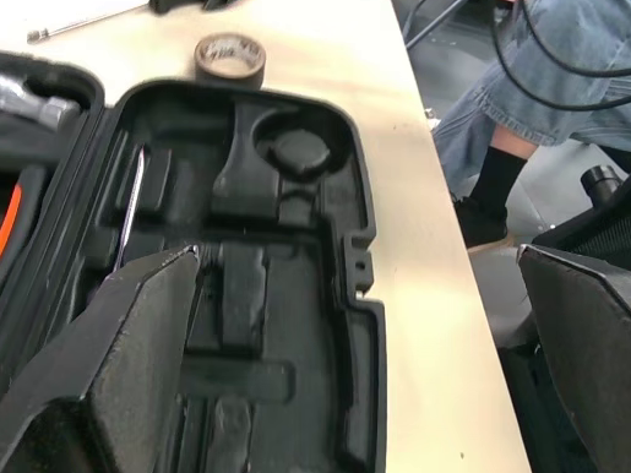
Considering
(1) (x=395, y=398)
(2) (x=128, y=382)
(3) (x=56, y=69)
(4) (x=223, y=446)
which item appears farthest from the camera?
(3) (x=56, y=69)

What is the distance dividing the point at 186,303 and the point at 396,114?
0.288 meters

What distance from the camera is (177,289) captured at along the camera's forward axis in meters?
0.087

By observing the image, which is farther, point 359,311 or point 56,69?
point 56,69

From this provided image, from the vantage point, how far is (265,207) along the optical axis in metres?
0.249

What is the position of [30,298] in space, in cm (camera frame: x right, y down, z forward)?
(-11.3, 2.5, 19.2)

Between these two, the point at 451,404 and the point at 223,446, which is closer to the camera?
the point at 223,446

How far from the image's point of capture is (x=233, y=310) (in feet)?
0.685

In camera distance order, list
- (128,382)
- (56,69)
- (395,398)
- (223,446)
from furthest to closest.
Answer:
1. (56,69)
2. (395,398)
3. (223,446)
4. (128,382)

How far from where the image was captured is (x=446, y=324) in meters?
0.252

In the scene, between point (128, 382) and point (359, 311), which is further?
point (359, 311)

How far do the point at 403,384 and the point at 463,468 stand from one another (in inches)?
1.72

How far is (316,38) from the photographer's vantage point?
0.379m

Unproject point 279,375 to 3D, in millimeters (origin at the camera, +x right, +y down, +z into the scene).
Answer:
(-15, 61, 211)

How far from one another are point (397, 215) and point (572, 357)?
21.4 cm

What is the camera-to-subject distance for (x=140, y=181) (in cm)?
24.8

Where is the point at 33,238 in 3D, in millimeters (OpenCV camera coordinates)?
(-121, 1, 207)

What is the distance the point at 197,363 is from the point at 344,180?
12.4 cm

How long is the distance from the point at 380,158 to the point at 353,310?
0.136m

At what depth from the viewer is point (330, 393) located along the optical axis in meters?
0.210

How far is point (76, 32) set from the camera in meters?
0.322

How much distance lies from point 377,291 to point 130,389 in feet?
0.650

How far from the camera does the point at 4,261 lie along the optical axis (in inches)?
7.86
